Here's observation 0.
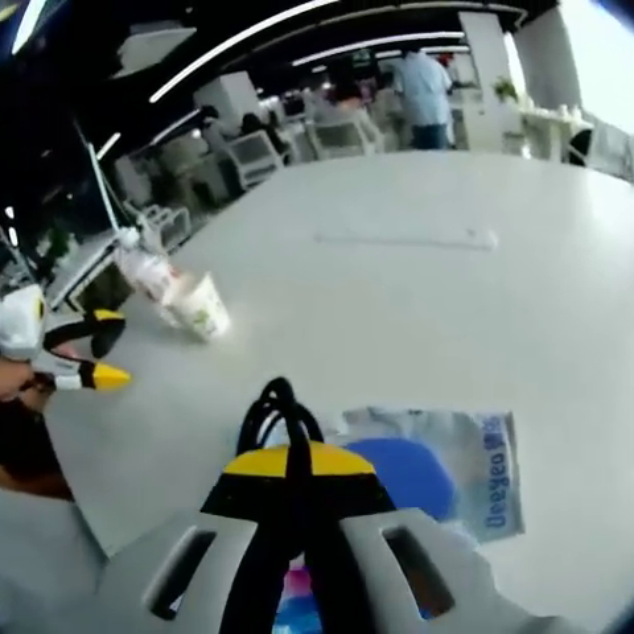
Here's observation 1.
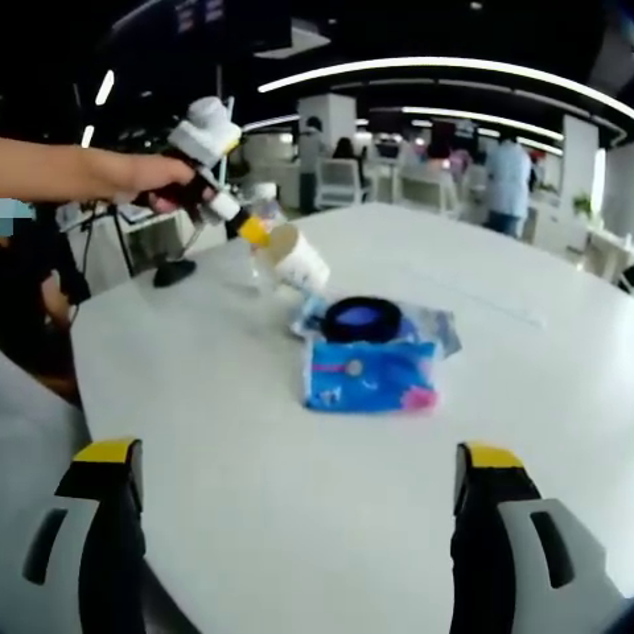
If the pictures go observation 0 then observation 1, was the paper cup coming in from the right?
No
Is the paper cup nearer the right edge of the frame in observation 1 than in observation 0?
Yes
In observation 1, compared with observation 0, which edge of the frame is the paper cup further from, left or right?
Left
